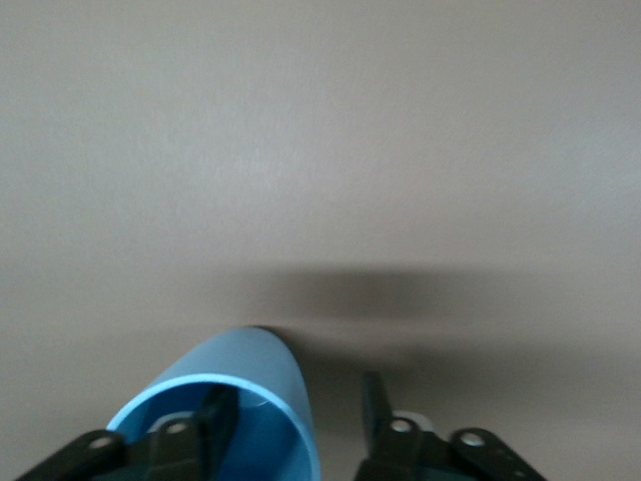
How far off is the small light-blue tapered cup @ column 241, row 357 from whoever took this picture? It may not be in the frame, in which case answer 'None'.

~16.0 cm

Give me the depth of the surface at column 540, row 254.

~24.2 cm

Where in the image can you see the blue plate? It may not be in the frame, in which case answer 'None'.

None

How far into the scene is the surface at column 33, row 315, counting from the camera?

~23.4 cm

